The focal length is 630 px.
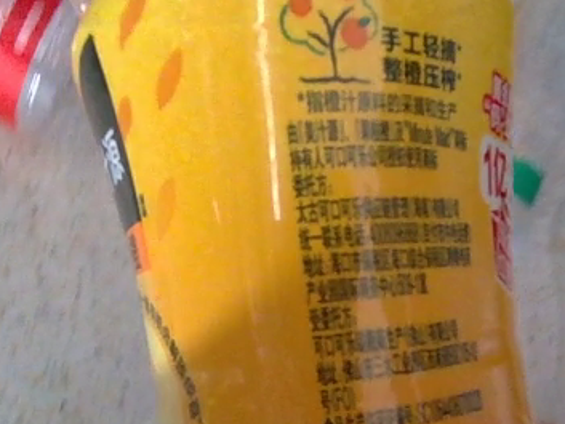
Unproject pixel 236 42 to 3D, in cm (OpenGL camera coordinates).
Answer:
(-0.4, 1.7, -6.6)

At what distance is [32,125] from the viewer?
0.243 meters

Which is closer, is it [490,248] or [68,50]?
[490,248]

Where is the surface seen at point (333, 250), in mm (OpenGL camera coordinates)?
(5, -4, -63)

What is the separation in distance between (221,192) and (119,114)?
0.052 ft

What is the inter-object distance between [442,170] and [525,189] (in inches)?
8.79

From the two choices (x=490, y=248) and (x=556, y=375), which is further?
(x=556, y=375)

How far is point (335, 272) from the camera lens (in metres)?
0.062

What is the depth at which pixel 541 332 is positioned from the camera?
0.308 meters

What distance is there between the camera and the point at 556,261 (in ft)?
1.057

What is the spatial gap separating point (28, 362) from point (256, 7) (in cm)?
21.0

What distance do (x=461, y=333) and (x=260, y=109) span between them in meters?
0.032

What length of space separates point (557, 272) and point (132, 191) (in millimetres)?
300

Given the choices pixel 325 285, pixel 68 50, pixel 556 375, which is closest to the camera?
pixel 325 285

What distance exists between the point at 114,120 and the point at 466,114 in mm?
39

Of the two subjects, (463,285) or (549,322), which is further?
(549,322)

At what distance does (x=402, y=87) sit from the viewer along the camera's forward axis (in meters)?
0.067

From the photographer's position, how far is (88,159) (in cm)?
26.6

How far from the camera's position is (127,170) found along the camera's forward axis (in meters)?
0.073

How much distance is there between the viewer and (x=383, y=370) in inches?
2.41

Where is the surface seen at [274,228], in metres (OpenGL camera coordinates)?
(-0.001, -0.002, -0.063)

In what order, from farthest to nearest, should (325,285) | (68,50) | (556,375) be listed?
1. (556,375)
2. (68,50)
3. (325,285)

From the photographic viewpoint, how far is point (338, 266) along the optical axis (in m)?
0.062
